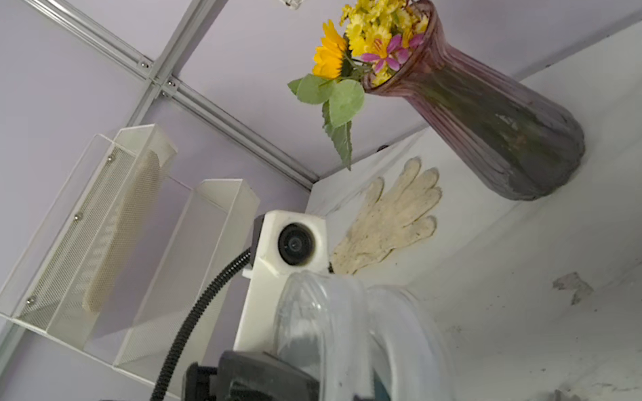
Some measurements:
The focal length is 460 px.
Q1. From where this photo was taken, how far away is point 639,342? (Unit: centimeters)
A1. Roughly 40.0 centimeters.

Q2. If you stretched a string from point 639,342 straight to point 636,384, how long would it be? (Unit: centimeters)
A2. Roughly 2.9 centimeters.

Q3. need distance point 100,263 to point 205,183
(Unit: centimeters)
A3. Roughly 25.3 centimeters.

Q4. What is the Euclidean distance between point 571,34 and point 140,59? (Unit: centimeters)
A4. Roughly 67.8 centimeters.

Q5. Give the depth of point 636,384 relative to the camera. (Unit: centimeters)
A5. Roughly 39.0 centimeters.

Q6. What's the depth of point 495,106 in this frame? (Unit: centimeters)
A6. Roughly 47.3 centimeters.

